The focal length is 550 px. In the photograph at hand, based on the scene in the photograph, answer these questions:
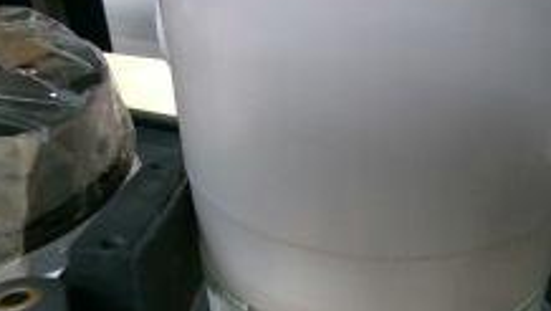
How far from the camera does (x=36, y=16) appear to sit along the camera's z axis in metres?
0.120

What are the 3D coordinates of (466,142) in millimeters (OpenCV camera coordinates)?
(16, -1, 45)

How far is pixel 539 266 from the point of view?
0.205ft

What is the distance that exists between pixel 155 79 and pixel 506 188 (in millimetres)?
337

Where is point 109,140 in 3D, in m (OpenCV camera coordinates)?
(-0.031, -0.003, 0.106)

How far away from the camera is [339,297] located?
0.057 metres

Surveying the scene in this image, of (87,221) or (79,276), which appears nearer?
(79,276)

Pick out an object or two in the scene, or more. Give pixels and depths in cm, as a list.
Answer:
- white-lidded jar (377, 160): 4.6 cm

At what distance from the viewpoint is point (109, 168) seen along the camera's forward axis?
107 mm

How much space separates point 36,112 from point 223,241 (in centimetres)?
5.0

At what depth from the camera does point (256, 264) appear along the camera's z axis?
59 mm

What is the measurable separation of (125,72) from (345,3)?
14.11 inches

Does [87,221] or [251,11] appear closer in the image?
[251,11]

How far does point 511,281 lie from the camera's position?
0.195 ft

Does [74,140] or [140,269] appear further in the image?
[74,140]

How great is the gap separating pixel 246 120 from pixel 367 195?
0.042ft

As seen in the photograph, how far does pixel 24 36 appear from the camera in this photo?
0.112 meters

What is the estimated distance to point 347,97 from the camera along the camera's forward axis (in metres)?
0.043
